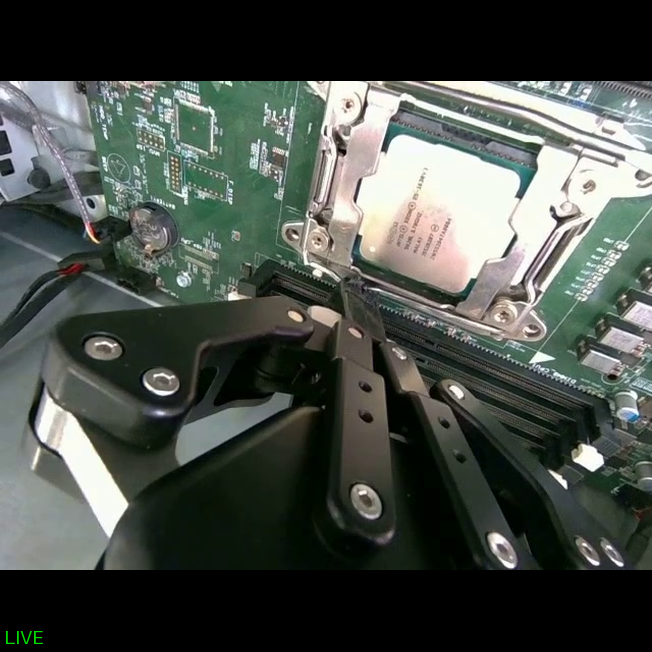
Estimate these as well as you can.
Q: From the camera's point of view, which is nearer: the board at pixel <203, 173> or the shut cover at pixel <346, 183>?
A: the shut cover
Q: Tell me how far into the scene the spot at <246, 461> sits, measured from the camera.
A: 7.0cm
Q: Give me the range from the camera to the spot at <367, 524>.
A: 6.2cm
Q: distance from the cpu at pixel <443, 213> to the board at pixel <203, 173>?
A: 9.4cm
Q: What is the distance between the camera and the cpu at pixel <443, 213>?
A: 12.2cm
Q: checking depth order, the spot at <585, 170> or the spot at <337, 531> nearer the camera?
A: the spot at <337, 531>
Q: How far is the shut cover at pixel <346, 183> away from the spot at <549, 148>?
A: 5.7cm
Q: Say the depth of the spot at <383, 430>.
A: 8.4cm
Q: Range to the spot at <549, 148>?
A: 10.4cm
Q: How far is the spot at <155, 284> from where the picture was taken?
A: 20.7cm
